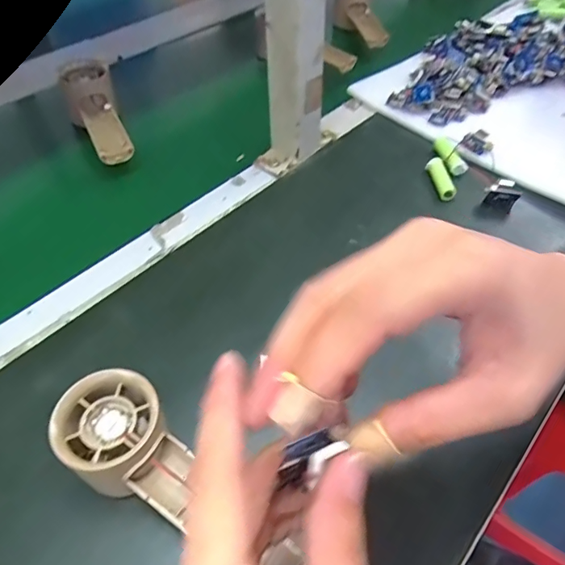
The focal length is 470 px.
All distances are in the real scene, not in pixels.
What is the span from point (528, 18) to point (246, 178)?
0.403m

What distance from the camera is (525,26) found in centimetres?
56.9

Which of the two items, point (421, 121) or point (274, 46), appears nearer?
point (274, 46)

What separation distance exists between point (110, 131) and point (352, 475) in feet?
1.479

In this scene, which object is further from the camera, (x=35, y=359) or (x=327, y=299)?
(x=35, y=359)

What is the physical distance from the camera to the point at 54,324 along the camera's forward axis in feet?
1.187

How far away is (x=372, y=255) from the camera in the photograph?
0.163m

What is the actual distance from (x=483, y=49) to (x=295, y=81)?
28.6 cm

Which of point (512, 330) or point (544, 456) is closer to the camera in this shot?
point (512, 330)

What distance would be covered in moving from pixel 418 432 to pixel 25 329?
31.5cm

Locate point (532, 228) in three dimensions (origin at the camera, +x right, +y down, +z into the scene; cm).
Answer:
(24.0, -5.2, 45.2)

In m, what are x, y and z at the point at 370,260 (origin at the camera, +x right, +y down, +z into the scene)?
(0.030, -0.008, 0.161)

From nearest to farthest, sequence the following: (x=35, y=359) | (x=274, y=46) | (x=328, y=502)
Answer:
(x=328, y=502)
(x=35, y=359)
(x=274, y=46)

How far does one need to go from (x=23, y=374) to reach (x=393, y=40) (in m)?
0.985

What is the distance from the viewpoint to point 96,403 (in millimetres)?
267

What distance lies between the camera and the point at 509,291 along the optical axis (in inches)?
5.87

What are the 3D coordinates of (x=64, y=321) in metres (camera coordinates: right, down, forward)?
(-0.168, 0.030, 0.363)

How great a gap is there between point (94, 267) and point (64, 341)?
0.073 metres

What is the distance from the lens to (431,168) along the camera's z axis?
0.481m

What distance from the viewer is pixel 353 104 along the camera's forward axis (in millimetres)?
568

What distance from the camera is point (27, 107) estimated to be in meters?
0.937

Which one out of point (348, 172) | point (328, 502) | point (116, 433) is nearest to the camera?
point (328, 502)

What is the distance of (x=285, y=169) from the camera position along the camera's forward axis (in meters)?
0.481
